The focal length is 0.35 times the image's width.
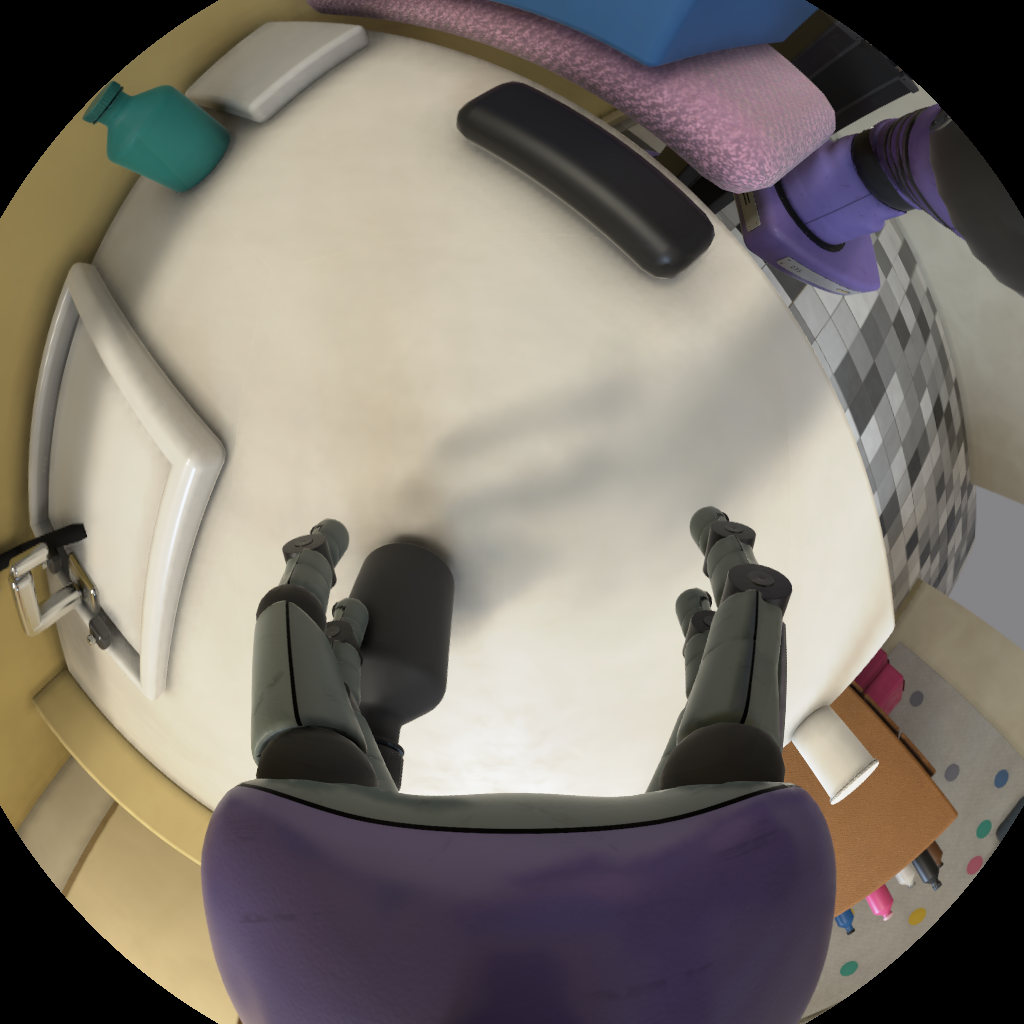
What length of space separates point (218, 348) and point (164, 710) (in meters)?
0.528

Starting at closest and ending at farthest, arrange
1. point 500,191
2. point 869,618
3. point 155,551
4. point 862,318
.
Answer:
point 500,191 → point 155,551 → point 869,618 → point 862,318

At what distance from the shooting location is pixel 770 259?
324 millimetres

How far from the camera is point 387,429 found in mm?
192

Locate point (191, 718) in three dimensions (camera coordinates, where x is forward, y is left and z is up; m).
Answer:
(0.282, 0.435, -0.281)

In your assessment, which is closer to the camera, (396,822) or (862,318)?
(396,822)

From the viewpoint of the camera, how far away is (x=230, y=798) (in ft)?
0.075

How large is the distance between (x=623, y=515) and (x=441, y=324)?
0.508 ft

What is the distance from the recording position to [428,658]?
0.142 m

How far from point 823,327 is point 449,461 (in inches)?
65.32

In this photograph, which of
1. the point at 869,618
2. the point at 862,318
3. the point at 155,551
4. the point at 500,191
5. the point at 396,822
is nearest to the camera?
the point at 396,822

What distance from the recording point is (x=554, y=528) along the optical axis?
212 millimetres

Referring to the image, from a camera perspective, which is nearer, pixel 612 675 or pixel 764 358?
pixel 764 358

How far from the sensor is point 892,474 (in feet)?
3.642

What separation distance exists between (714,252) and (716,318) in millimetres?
49

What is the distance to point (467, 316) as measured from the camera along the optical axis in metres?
0.174

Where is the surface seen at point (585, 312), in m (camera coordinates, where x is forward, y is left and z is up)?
(0.175, -0.041, 0.112)

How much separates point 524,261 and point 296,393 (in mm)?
155

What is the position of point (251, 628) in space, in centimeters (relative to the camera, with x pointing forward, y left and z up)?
(23.2, 21.9, -9.8)

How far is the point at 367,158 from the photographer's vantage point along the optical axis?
0.134 meters

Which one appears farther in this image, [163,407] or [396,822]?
[163,407]

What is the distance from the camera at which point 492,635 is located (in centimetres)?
23.5

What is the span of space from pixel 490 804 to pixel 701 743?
1.13 inches
